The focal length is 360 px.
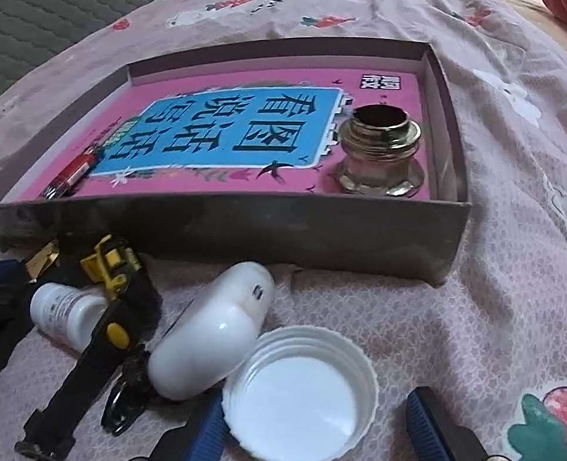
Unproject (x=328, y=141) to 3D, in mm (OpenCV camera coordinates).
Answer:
(25, -52, 206)

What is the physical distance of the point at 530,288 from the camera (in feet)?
0.382

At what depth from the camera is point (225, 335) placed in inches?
3.86

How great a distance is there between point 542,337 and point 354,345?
0.234ft

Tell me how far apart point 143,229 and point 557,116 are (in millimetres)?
329

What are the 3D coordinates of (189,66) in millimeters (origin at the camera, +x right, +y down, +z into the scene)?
(-96, -168, 330)

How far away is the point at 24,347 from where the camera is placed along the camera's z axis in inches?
5.71

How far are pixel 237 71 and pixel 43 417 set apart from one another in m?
0.313

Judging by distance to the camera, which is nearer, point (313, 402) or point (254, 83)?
point (313, 402)

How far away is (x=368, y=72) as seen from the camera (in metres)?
0.285

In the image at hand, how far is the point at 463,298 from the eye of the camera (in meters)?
0.126

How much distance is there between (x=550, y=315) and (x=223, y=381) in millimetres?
124

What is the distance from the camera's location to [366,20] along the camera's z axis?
42.5 centimetres

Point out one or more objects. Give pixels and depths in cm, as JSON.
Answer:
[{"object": "white jar lid", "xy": [301, 398], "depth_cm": 10.7}, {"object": "bedspread", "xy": [560, 242], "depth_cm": 14.8}, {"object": "white pill bottle", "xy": [62, 313], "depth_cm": 13.5}, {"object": "shallow grey box", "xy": [230, 236], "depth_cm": 14.8}, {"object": "metal fitting", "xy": [380, 154], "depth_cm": 14.9}, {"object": "red lighter", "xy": [74, 175], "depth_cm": 21.8}]

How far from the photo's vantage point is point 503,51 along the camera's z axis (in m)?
0.351

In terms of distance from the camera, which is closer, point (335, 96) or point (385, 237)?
point (385, 237)

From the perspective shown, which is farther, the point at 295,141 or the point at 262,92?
the point at 262,92

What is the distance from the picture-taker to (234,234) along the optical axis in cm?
14.6
